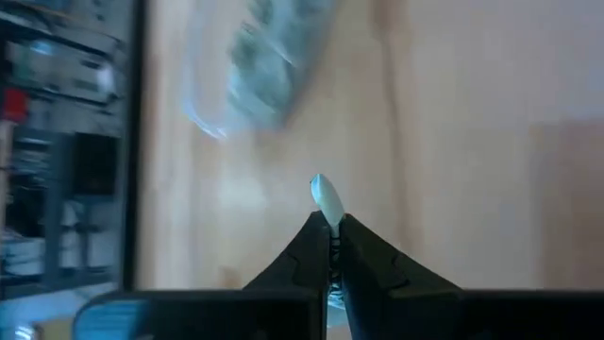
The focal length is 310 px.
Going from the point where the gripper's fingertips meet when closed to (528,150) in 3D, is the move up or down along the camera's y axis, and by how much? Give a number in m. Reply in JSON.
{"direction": "up", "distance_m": 0.028}

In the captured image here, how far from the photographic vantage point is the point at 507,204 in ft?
0.414

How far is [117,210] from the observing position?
380 mm

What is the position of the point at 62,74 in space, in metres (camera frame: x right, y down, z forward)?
(-2.512, -1.024, 3.138)

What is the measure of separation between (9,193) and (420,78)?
2830mm

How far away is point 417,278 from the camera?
0.203 feet

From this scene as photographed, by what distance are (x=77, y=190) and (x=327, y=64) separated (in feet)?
8.305

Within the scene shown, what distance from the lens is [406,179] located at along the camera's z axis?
6.15 inches

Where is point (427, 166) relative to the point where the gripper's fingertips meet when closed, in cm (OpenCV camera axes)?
(5.0, -2.2, 4.0)

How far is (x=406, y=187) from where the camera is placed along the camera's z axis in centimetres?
15.6

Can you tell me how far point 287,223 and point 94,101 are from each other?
11.681ft

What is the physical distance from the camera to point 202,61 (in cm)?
30.5

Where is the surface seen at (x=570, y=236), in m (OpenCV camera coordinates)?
(0.099, 0.024, 0.113)

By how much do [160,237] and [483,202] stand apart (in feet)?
1.047

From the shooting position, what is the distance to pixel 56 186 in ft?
7.078

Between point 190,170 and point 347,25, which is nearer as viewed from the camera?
point 347,25

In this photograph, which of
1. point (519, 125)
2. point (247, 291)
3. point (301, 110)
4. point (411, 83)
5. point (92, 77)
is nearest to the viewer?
point (247, 291)

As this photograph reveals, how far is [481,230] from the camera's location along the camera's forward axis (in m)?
0.132

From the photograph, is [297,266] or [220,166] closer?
[297,266]

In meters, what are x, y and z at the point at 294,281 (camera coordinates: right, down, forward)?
(-0.002, 0.022, 0.060)

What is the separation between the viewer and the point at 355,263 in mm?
76

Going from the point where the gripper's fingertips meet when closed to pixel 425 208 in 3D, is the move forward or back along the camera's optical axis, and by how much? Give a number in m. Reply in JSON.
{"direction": "forward", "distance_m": 0.039}

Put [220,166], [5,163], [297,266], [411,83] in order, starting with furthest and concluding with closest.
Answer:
1. [5,163]
2. [220,166]
3. [411,83]
4. [297,266]

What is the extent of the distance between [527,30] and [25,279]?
126.32 inches

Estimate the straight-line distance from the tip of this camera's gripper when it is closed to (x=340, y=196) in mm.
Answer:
74
